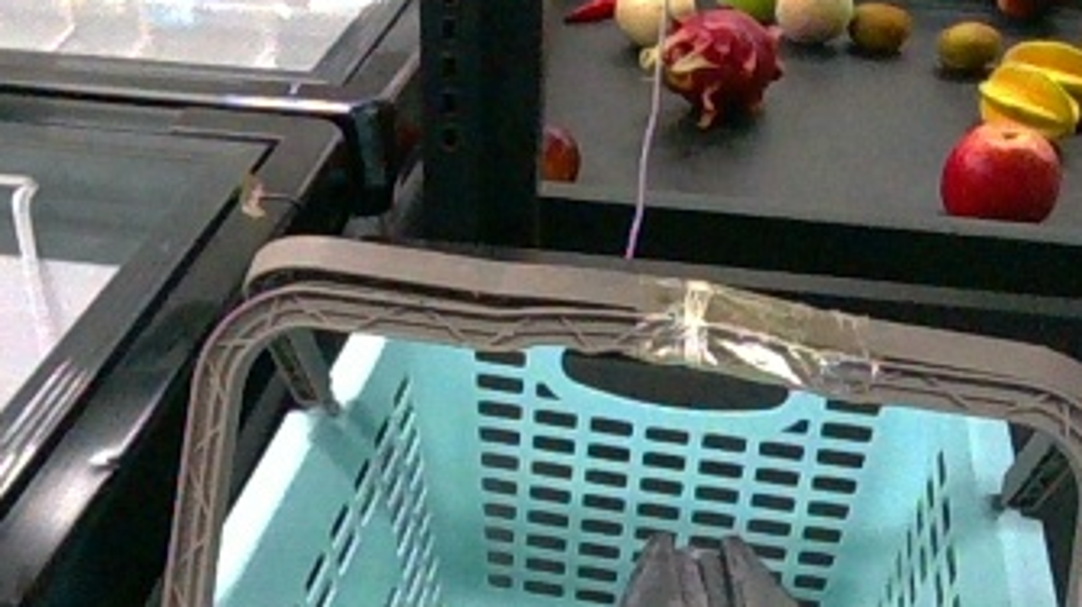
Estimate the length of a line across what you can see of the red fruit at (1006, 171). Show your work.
Actual size ~ 9.3 cm
Opposite edges: (945, 166), (1061, 177)
Apparent size = sqrt((1061 - 945)**2 + (177 - 166)**2) = 117 px
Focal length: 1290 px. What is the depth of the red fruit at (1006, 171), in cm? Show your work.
Depth = focal length * actual size / apparent size = 1290 * 9.3 / 117 = 102.5 cm
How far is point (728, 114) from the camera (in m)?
1.267
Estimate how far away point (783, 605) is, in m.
0.087
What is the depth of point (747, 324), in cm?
37.9
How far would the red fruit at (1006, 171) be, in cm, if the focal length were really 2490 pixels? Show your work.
Depth = focal length * actual size / apparent size = 2490 * 9.3 / 117 = 197.9 cm
